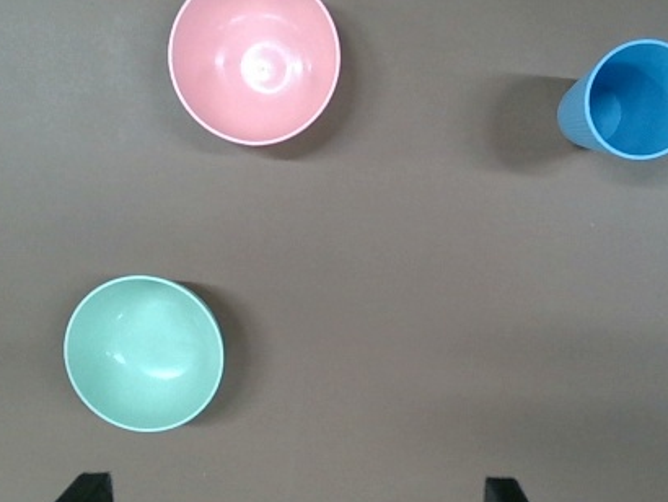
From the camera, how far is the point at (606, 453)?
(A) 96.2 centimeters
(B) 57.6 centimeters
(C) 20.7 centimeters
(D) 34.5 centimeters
(B) 57.6 centimeters
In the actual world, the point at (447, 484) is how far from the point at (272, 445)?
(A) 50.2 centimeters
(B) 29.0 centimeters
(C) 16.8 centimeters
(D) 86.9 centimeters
(C) 16.8 centimeters
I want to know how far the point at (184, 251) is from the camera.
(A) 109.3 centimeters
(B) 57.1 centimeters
(B) 57.1 centimeters
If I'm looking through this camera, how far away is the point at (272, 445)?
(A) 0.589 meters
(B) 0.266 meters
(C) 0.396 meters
(A) 0.589 meters
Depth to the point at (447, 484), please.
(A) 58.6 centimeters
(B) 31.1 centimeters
(A) 58.6 centimeters
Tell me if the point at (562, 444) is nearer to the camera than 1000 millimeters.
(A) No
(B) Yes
(B) Yes
